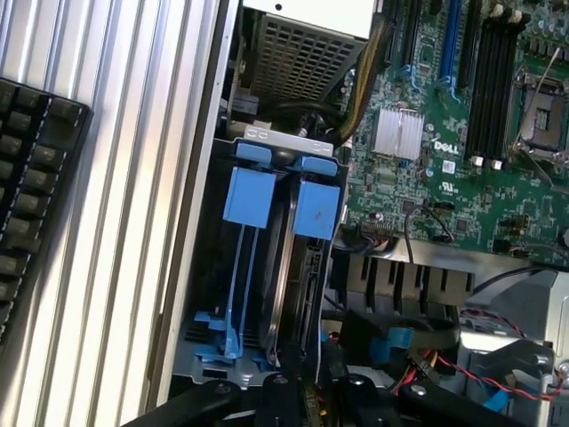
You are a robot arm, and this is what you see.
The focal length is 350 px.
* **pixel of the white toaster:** Not found
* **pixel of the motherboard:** (444, 145)
